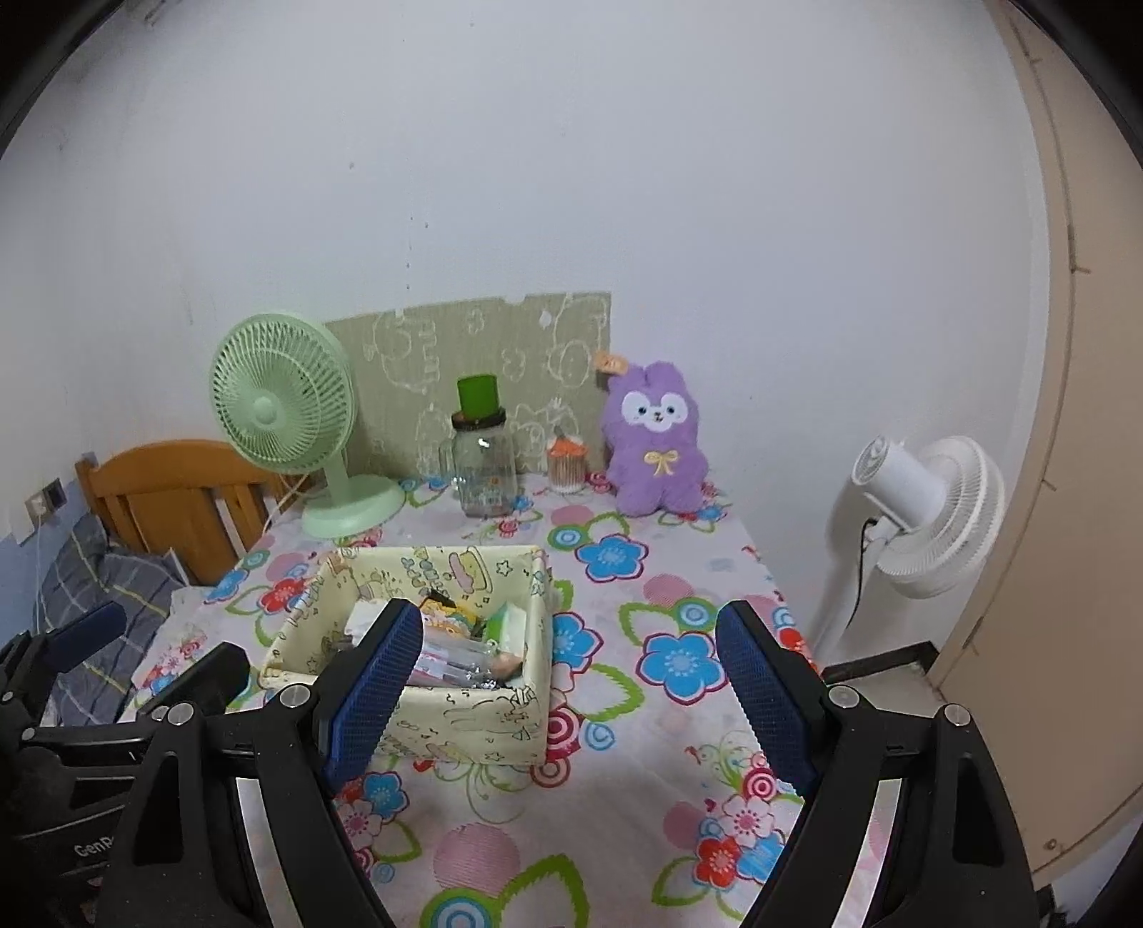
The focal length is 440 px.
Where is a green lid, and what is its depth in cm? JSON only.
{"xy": [478, 391], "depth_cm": 53.1}
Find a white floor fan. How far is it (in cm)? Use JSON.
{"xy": [942, 500], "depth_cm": 50.9}
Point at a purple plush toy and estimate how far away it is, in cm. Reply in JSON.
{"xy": [656, 468], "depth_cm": 56.1}
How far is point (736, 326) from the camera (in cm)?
61.2
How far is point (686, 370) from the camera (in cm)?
64.5
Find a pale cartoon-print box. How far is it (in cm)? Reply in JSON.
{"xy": [482, 726], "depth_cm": 24.1}
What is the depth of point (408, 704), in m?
0.230
